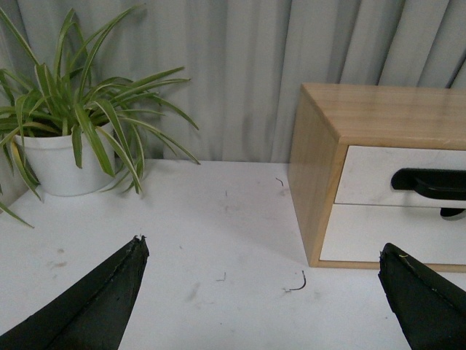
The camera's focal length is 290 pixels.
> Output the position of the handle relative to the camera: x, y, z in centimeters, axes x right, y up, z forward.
(23.2, -0.5, 32.5)
